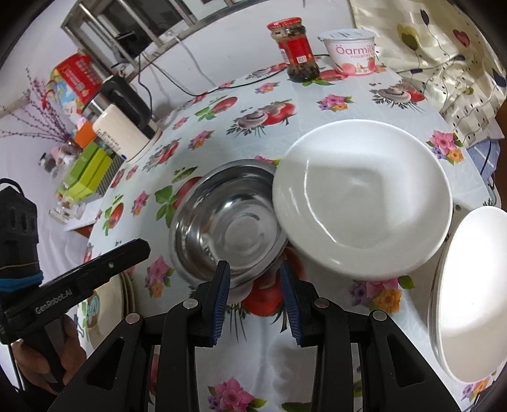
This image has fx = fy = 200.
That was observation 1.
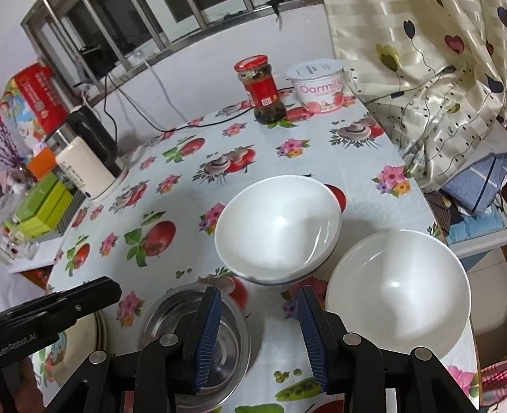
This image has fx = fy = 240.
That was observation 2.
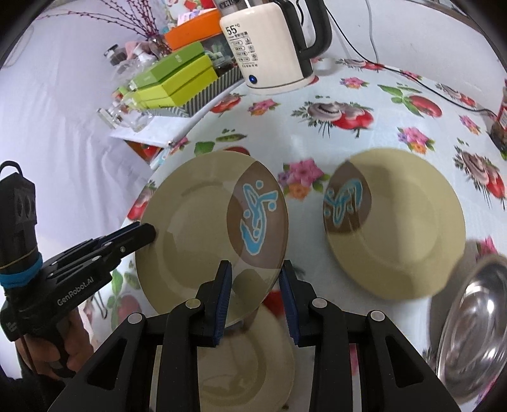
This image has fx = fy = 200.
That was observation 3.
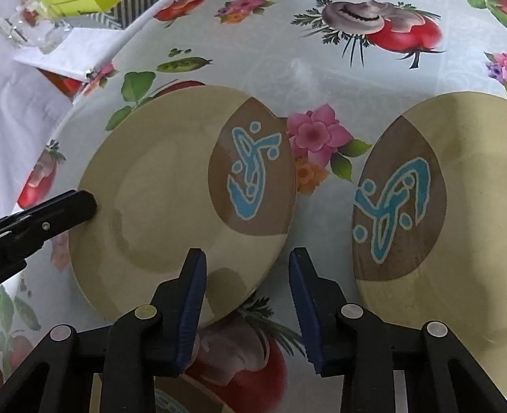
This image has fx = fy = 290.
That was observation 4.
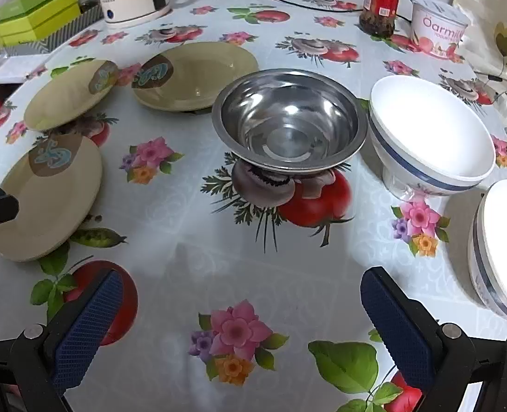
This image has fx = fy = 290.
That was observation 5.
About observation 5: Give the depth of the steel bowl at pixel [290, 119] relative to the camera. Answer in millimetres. 269
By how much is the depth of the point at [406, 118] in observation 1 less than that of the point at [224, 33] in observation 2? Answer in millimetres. 376
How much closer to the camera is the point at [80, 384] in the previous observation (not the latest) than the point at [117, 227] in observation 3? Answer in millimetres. 911
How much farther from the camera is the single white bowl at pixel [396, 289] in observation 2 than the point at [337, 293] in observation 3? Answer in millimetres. 33
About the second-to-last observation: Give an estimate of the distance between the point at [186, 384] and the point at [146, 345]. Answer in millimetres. 63
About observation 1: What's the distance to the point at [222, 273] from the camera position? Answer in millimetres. 100
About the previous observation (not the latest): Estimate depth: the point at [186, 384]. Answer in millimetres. 113
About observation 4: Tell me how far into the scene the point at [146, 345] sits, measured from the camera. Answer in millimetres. 68
